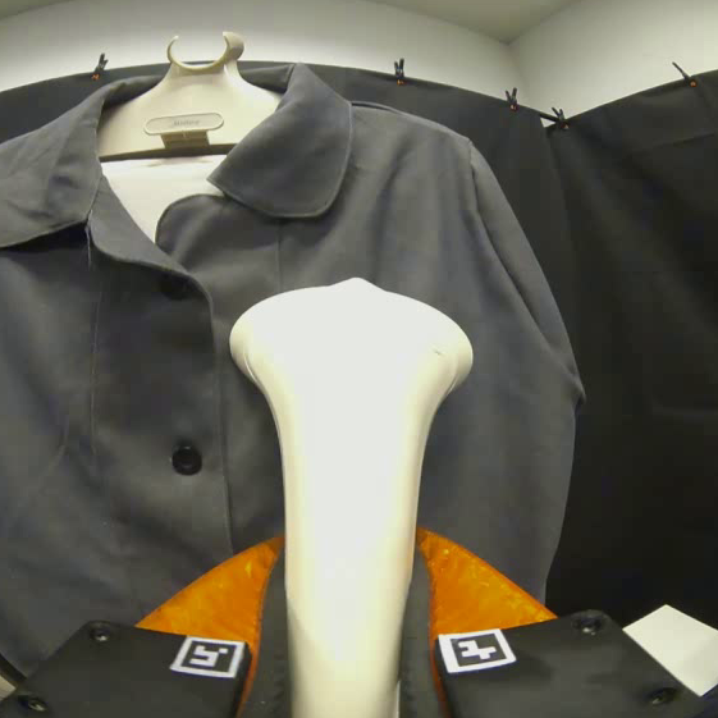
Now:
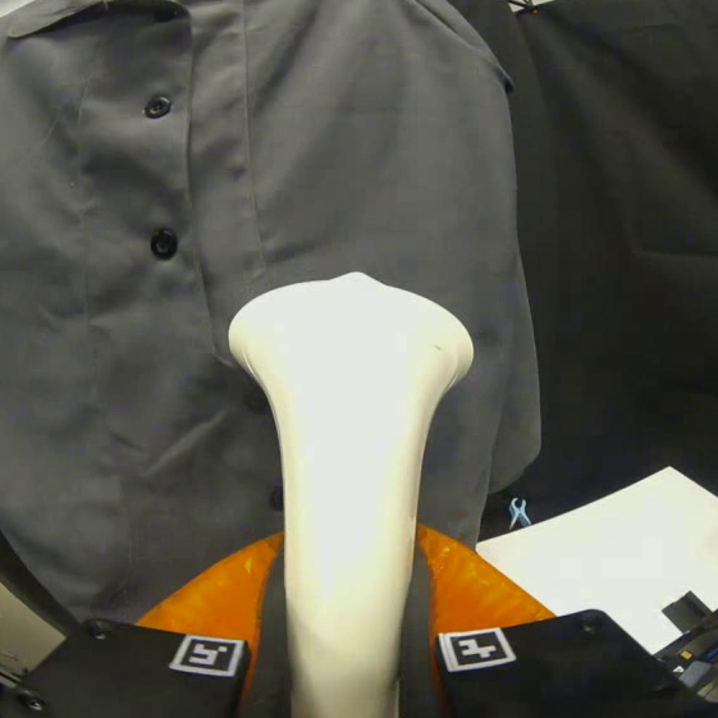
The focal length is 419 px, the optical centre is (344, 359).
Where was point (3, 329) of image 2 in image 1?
[48, 619]
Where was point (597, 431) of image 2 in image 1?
[601, 578]
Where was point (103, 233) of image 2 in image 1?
[139, 574]
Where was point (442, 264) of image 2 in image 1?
hidden
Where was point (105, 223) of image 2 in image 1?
[140, 565]
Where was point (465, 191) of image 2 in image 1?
[511, 545]
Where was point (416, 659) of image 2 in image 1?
on the gripper
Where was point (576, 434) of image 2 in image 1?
[581, 581]
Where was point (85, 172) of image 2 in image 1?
[106, 506]
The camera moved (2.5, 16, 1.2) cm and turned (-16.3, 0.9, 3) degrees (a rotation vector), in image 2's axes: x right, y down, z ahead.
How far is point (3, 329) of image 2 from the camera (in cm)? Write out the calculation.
Same point in image 1: (48, 619)
Lens distortion: too large to triangulate
Estimated depth ≈ 18.4 cm
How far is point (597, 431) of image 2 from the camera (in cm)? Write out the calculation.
Same point in image 1: (601, 578)
Lens distortion: too large to triangulate
Estimated depth ≈ 99.1 cm
